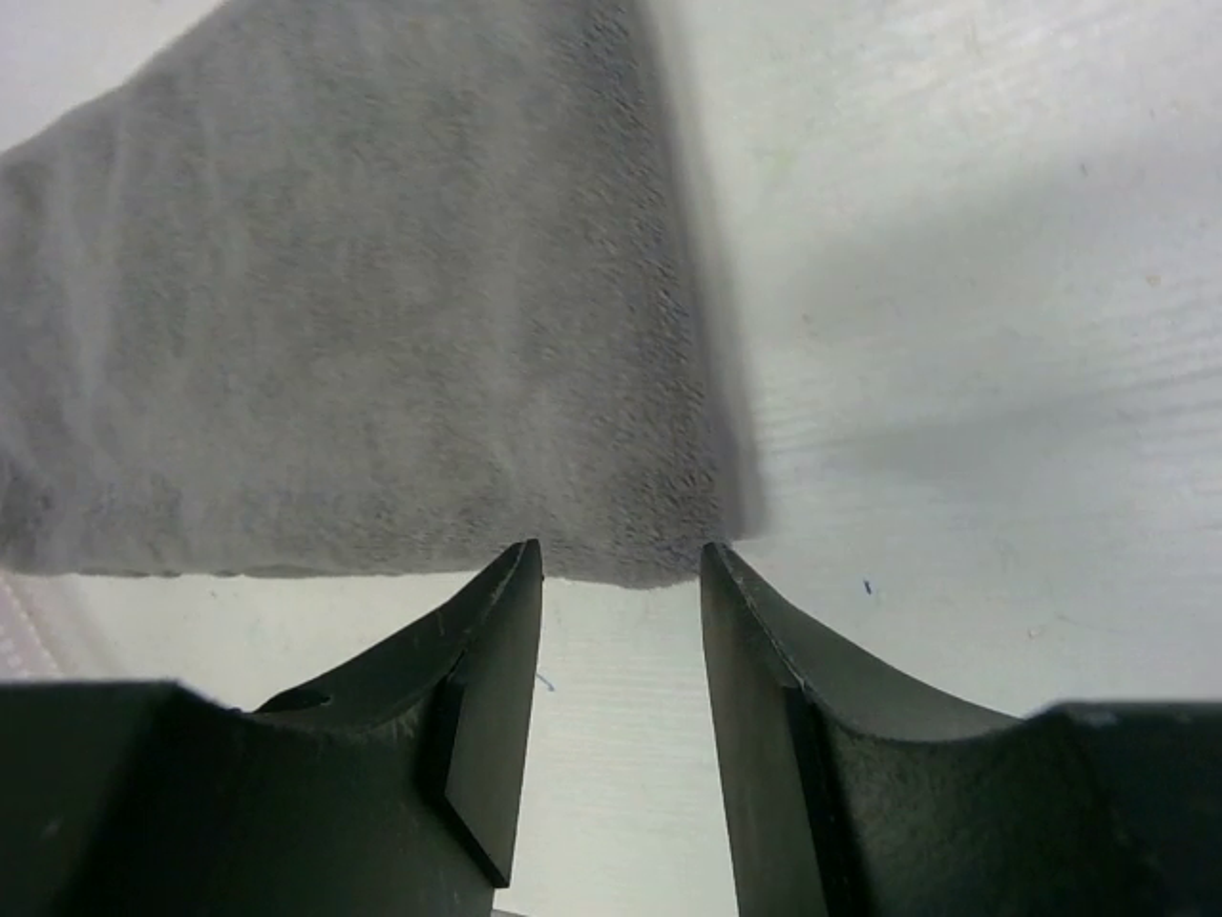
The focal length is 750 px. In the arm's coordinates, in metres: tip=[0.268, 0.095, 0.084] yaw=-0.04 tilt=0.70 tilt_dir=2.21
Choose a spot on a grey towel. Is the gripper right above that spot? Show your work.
Grey towel: pixel (350, 300)
Going straight down, the gripper lands at: (747, 450)
Error right in the image ≈ -0.135 m
Error up in the image ≈ 0.035 m
Image right, in the arm's axes = (cos(yaw), sin(yaw)) = (cos(-0.04), sin(-0.04)) = (0.999, -0.040)
Image up, in the arm's axes = (-sin(yaw), cos(yaw)) = (0.040, 0.999)
Move = error right × image right + error up × image up = -0.135 × (0.999, -0.040) + 0.035 × (0.040, 0.999) = (-0.133, 0.040) m
Target = tip + move = (0.268, 0.095) + (-0.133, 0.040) = (0.135, 0.135) m
Length of the move = √((-0.133)² + 0.040²) = 0.139 m
Lined up (within 0.02 m)? 0.139 ≥ 0.02, so no
